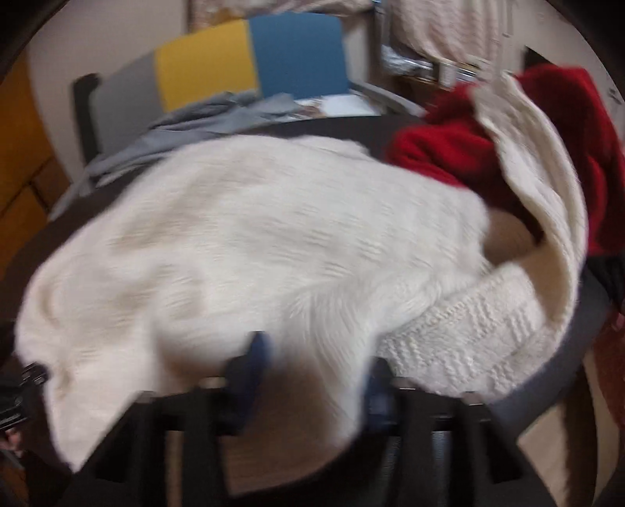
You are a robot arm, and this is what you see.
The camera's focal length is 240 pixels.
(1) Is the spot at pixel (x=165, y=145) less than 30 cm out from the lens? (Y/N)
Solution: N
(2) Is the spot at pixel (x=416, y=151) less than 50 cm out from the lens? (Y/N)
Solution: Y
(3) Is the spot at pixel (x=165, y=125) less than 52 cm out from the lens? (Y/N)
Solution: N
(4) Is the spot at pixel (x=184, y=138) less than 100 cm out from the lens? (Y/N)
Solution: Y
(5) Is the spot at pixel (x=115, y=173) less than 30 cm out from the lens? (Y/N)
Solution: N
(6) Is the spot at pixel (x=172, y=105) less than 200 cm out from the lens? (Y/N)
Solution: Y
